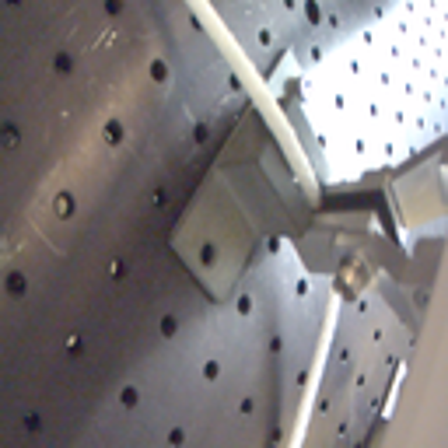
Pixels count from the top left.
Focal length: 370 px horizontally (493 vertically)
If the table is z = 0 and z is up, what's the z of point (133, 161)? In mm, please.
0 millimetres.
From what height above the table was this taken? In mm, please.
117 millimetres.
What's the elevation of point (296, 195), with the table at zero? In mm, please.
30 millimetres.
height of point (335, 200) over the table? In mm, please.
36 millimetres.
